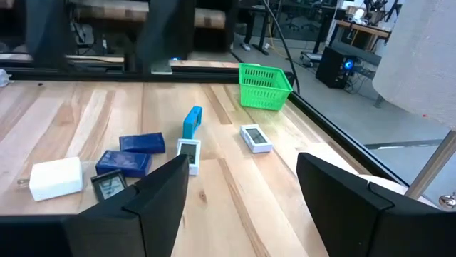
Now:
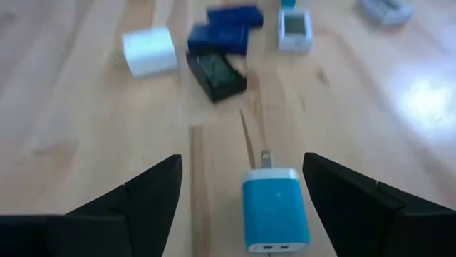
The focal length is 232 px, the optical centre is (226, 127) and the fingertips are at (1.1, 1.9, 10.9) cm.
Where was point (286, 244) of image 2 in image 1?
out of view
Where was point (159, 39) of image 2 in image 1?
[67, 168]
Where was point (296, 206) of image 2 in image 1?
out of view
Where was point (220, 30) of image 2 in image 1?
[126, 157]
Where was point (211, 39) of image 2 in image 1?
[117, 165]
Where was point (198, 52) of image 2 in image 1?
[103, 176]
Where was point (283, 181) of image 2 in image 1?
out of view
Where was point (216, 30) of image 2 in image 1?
[123, 156]
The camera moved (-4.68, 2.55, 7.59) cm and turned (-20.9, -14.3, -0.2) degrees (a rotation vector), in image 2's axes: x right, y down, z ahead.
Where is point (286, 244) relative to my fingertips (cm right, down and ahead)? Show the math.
Same point in image 1: out of view, so can't triangulate
Depth ~ 11.2 cm
Right of the camera = (x - centre x) * depth / focal length = (286 - 226) * 11.2 / 232 = 2.9 cm
Down from the camera = (y - centre y) * depth / focal length = (244 - 127) * 11.2 / 232 = 5.6 cm
Offset = (right, down, depth) - fingertips = (2.9, 5.6, 11.2) - (1.1, 1.9, 10.9) = (1.8, 3.7, 0.3) cm
Between the fingers? no
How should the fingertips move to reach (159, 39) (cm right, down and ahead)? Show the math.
Same point in image 1: (67, 168)
Lens distortion: small
With the camera's turn undone = (67, 168) rotated by (20.9, 14.3, 0.2) degrees = (141, 82)
Parallax in y = 82 - 39 = 43 px
Pixels from centre = 82 - 127 = -45 px
Depth = (focal length * move down - pixels from centre * move ahead) / parallax = (232 * 2.55 - (-45) * 7.59) / 43 = (591.6 - (-341.55)) / 43 = 933.15 / 43 = 21.7 cm
Right of the camera = (x - centre x) * depth / focal length = (159 - 226) * 21.7 / 232 = -6.3 cm
Down from the camera = (y - centre y) * depth / focal length = (39 - 127) * 21.7 / 232 = -8.2 cm
Offset = (right, down, depth) - fingertips = (-6.3, -8.2, 21.7) - (1.1, 1.9, 10.9) = (-7.4, -10.1, 10.8) cm
Between the fingers? no
